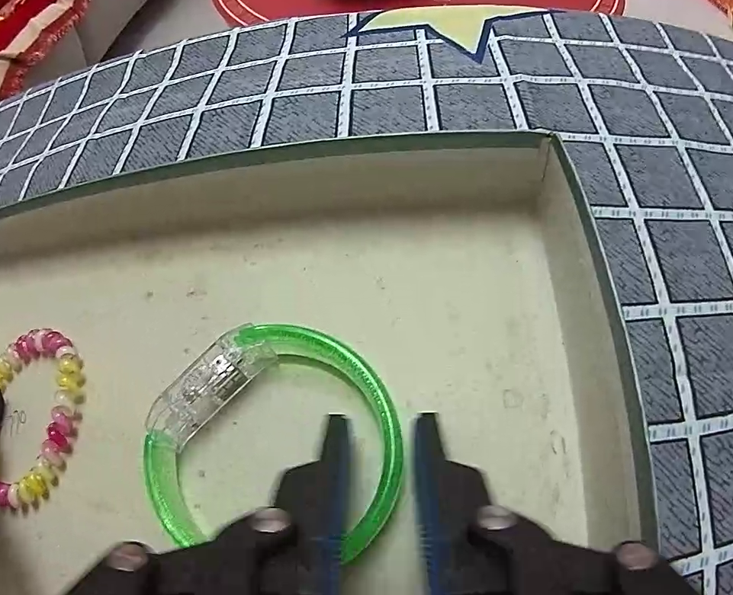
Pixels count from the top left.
> how far the surface at 467,284 from the surface at 142,315
Roughly is fine. Write numbers in words.
twelve centimetres
> how far the surface at 561,71 from the surface at 256,149
Roughly is fine. Write numbers in words.
sixteen centimetres
> how far the surface at 574,145 from the surface at 245,467
Roughly is fine. Write numbers in words.
eighteen centimetres
> Please report the distance between the lens and the surface at 256,149. Roughly is fine. Write numbers in words.
fifteen centimetres
> Guess how far the surface at 574,145 is from the lens. Roughly is fine. Write numbers in words.
eighteen centimetres
> What's the distance to the surface at 142,315 from the camera position? Roughly is fine. Write numbers in words.
sixteen centimetres
> Would the surface at 8,401 be more than 10 centimetres from the camera in this shot? (Y/N)
Y
> What's the camera's distance to the surface at 467,284? Roughly is fine. Write numbers in words.
fifteen centimetres
